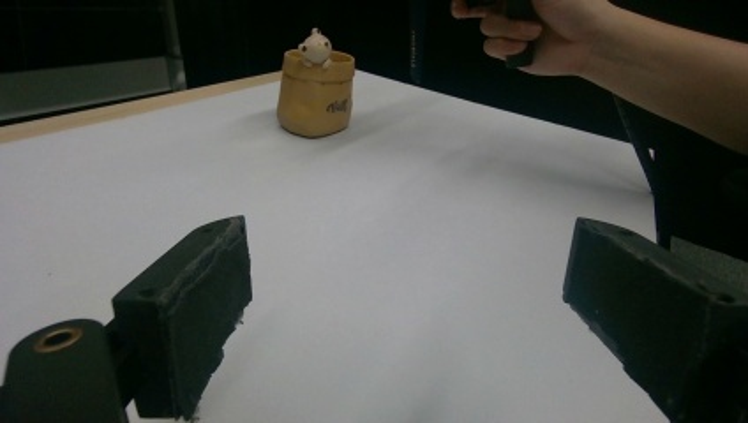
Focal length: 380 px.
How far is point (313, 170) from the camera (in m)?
0.356
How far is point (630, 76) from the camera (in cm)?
32.8
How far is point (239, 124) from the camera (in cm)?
42.3
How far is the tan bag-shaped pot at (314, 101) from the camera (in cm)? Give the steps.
Real size ≈ 7.1 cm
Edges: (313, 136), (316, 66)
Size in the image = sqrt((316 - 313)^2 + (136 - 66)^2) = 70 px
Distance = focal length * real size / size in the image = 380 * 7.1 / 70 = 38.5 cm
